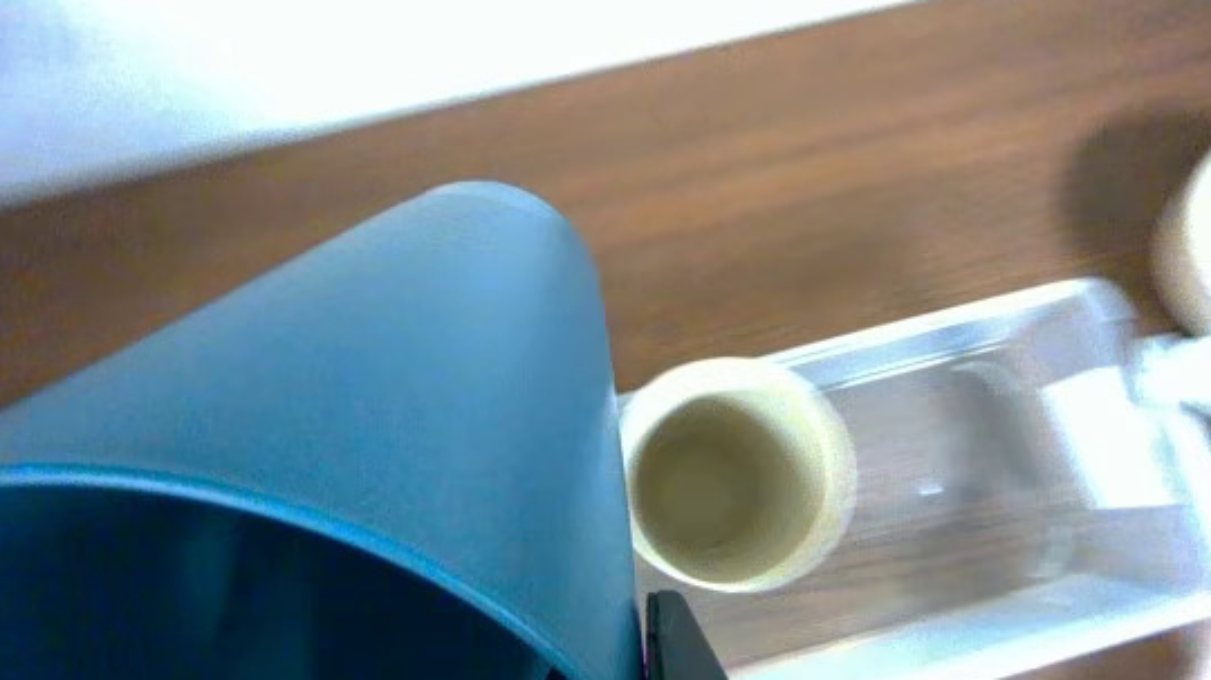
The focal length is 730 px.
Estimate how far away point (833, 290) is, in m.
0.515
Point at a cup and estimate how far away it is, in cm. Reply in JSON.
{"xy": [783, 461], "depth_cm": 34.3}
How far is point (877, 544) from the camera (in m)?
0.474
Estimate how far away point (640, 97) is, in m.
0.553
